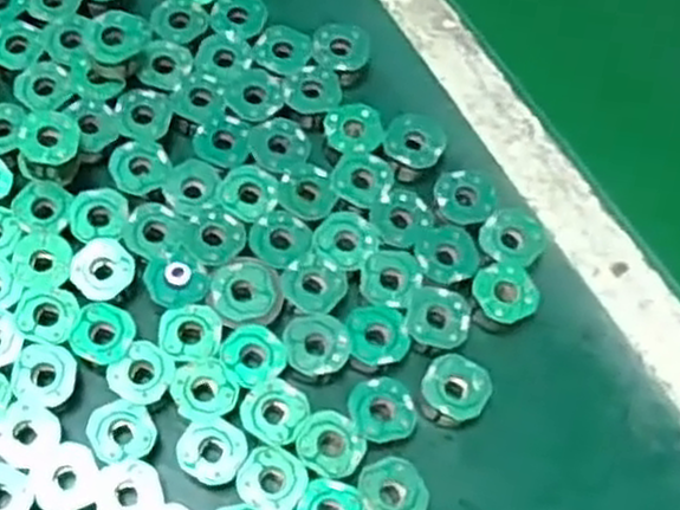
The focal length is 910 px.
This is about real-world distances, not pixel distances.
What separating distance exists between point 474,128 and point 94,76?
0.704ft

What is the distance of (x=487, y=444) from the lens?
458 millimetres

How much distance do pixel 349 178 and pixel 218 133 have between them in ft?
0.243

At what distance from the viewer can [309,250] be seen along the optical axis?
1.539ft

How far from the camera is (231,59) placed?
1.690 ft

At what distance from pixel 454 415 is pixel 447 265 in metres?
0.078

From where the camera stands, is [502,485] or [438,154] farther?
[438,154]

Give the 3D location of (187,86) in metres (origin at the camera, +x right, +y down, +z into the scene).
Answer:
(-0.084, -0.091, 0.502)

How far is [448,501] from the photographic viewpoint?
442mm

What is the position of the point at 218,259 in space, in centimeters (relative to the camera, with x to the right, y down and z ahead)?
(-6.1, 0.2, 45.8)

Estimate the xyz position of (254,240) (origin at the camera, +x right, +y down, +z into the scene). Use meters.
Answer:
(-0.044, -0.007, 0.466)

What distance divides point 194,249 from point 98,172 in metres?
0.081

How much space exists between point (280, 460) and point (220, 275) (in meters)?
0.099

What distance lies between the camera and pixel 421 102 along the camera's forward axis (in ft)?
1.779

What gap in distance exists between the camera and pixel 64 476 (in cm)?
40.1

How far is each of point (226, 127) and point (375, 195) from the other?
0.088 meters

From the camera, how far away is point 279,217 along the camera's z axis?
18.71 inches

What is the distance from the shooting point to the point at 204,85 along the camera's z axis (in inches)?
19.85

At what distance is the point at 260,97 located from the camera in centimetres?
50.7
